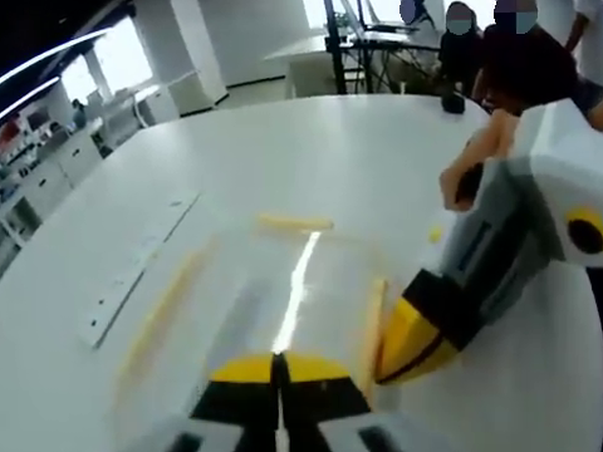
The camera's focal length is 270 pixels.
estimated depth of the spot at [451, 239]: 4.3 inches
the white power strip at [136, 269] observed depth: 12.0 inches
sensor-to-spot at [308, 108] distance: 24.6 inches
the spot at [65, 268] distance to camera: 13.2 inches
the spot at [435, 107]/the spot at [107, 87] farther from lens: the spot at [107, 87]
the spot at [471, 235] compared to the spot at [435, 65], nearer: the spot at [471, 235]
